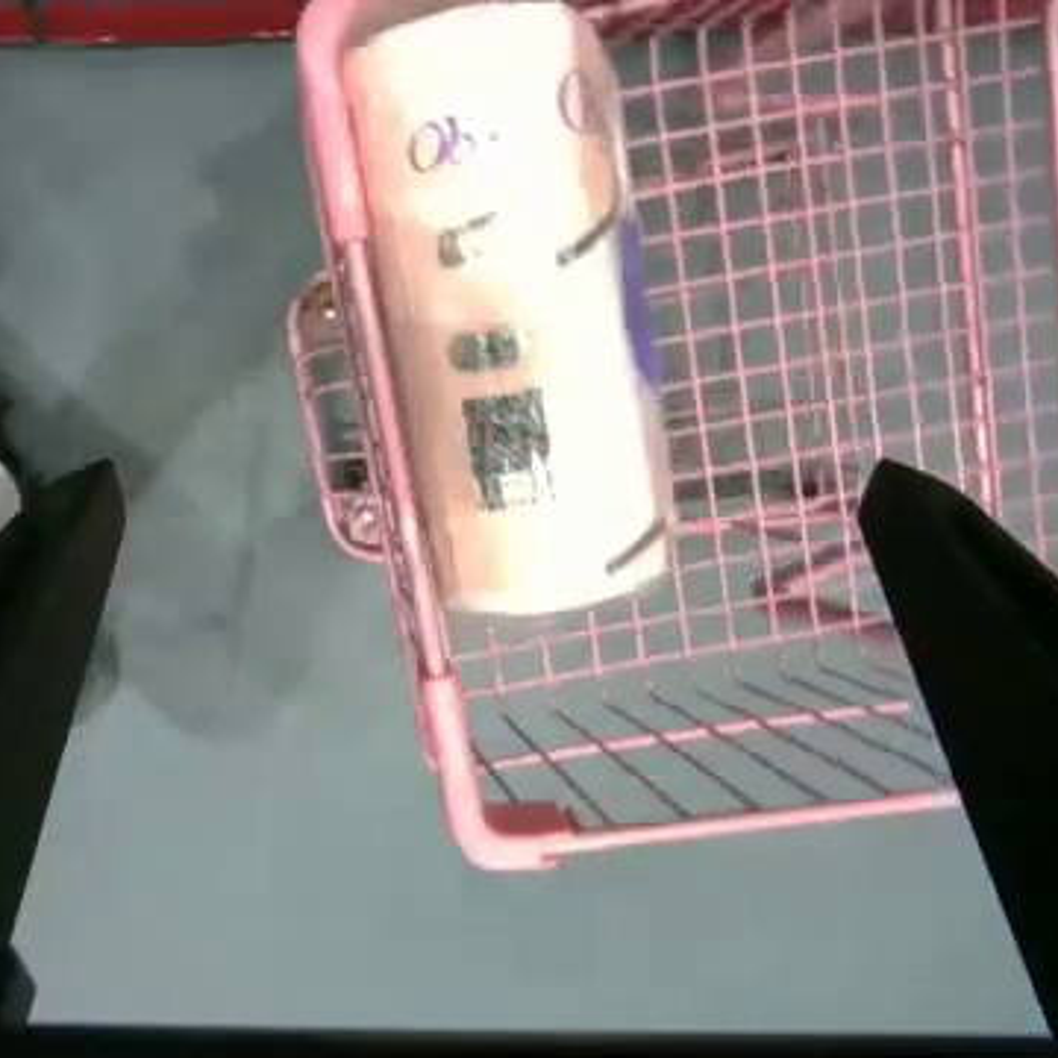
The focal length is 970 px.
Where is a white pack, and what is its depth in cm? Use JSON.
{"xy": [504, 324], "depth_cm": 33.7}
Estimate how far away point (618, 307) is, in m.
0.351
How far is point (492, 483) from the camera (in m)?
0.342
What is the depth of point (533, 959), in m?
1.176
